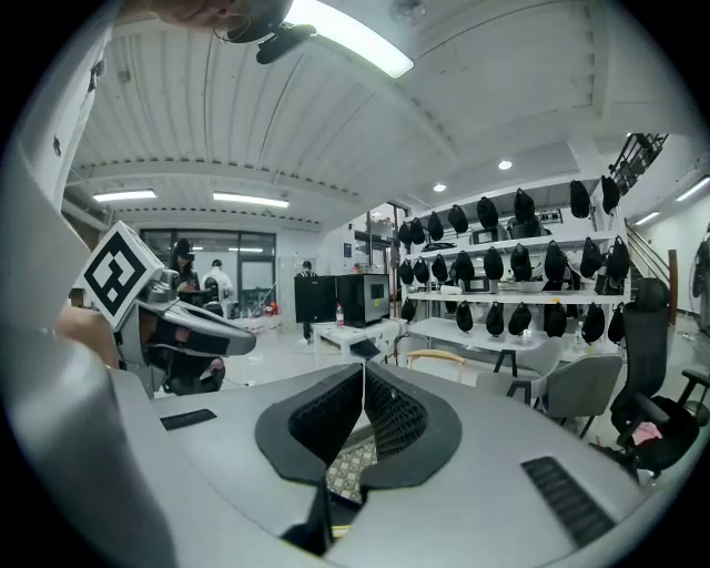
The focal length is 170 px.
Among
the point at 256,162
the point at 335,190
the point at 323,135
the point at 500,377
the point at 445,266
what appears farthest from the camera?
the point at 335,190

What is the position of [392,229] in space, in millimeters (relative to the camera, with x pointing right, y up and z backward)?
(1265, 2174, -6579)

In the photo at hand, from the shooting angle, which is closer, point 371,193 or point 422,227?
point 422,227

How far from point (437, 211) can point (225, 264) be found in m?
4.42

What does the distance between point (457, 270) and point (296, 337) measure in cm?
325.9

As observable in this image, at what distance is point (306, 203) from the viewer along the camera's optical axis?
316.4 centimetres

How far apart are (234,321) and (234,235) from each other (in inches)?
81.02

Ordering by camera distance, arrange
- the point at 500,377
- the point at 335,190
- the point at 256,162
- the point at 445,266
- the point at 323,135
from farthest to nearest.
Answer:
the point at 335,190 → the point at 256,162 → the point at 323,135 → the point at 445,266 → the point at 500,377

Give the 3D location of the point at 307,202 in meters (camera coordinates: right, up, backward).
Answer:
(-1.077, 1.619, -3.112)

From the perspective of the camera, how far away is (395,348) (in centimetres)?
213.0

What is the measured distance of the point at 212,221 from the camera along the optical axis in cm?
301.5

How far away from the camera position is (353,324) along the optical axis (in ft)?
4.79

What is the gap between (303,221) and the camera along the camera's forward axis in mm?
4131

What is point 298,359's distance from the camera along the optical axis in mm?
2368

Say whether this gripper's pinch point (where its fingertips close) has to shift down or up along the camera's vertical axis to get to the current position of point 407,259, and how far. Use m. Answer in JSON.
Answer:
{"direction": "up", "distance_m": 0.296}

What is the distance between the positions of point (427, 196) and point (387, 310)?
658.4 centimetres

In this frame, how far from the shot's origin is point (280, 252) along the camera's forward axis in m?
3.92

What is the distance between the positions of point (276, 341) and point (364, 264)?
140.79 inches

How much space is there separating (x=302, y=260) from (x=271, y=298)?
1.31 metres

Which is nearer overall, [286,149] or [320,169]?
[286,149]

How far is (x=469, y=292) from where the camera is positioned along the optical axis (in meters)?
1.36

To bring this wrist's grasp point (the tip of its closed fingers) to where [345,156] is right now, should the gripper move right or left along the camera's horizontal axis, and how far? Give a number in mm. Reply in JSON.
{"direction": "left", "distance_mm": 202}

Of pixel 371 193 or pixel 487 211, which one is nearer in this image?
pixel 487 211

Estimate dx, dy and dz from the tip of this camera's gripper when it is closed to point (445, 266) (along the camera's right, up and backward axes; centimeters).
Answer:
(74.0, 18.8, -125.6)

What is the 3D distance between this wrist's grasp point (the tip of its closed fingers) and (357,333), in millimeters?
1252

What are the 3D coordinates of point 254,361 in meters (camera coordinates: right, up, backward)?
(-1.675, -1.240, -2.230)

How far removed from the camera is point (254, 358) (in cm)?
229.9
